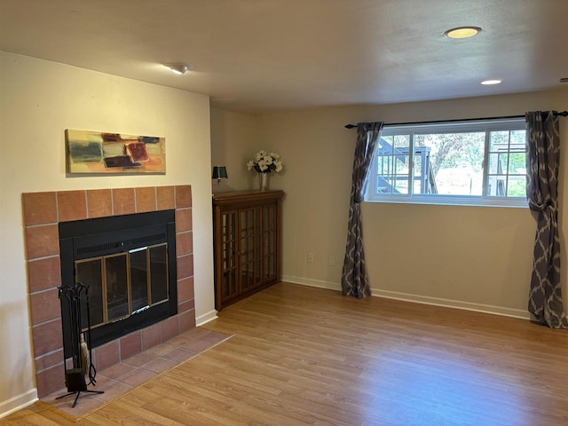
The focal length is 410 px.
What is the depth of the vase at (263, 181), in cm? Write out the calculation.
Edges: (263, 172), (263, 190)
Actual size ≈ 23.0 cm
Size in the image = 190 − 172 = 18 px
Depth = focal length × actual size / size in the image = 410 × 23.0 / 18 = 523.9 cm
